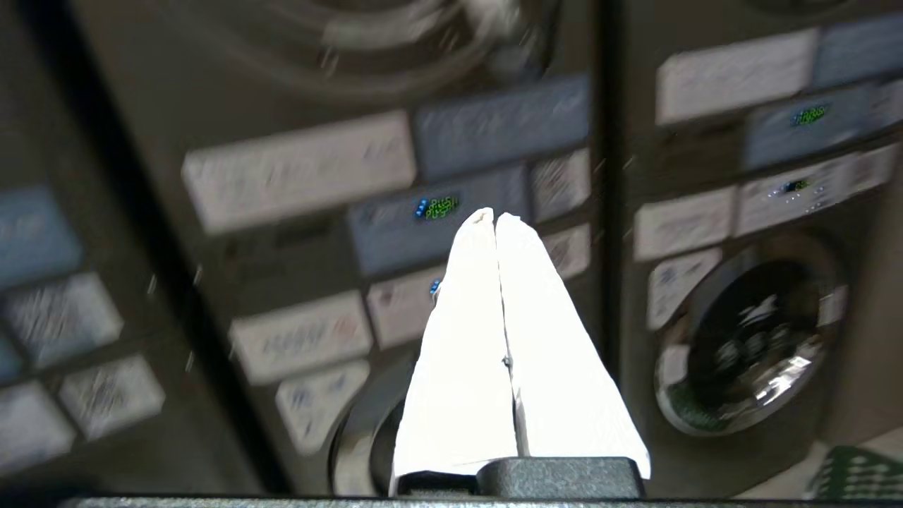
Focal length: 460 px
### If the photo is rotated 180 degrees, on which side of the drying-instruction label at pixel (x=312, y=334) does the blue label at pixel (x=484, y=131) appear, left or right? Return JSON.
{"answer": "left"}

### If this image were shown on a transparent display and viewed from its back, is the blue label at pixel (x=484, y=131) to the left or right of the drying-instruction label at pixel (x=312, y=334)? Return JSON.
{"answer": "left"}

